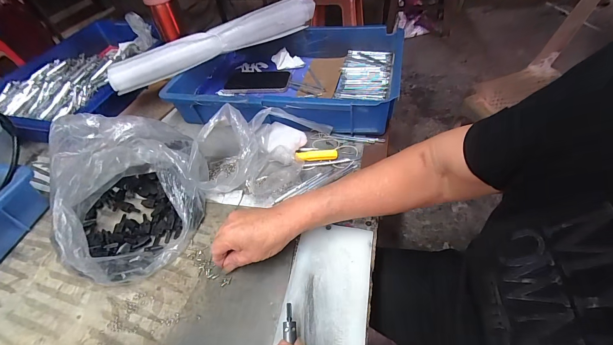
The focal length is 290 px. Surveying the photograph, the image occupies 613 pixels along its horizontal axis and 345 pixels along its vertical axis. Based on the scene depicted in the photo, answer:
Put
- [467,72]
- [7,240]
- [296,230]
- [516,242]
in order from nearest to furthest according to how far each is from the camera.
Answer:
[516,242] → [296,230] → [7,240] → [467,72]

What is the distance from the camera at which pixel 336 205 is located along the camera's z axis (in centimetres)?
33.9

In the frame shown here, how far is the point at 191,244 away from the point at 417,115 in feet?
4.303

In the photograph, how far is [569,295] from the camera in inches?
7.40

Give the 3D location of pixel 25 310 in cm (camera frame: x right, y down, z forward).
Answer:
(-35.0, 17.2, 36.3)

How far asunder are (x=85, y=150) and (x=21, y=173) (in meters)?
0.108

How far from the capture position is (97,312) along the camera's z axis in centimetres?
35.4

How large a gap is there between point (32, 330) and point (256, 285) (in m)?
0.270

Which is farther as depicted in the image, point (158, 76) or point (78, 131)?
point (158, 76)

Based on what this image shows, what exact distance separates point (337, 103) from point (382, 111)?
75 mm

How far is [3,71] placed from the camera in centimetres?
148.3

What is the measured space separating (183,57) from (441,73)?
4.633 feet

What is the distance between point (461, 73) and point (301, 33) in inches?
48.31

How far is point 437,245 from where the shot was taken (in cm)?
101.0

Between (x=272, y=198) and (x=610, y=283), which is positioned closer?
(x=610, y=283)

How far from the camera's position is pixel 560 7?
1627 millimetres

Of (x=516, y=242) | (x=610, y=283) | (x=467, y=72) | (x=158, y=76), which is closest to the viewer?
(x=610, y=283)

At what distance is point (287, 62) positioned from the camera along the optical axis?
664 mm

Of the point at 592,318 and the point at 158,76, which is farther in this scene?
the point at 158,76

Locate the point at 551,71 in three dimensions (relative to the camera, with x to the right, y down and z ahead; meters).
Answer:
(0.739, -0.306, 0.882)

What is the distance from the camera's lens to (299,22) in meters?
0.618

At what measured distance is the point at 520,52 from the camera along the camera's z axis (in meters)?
1.580

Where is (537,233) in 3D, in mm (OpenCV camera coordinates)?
(168, 44, 211)
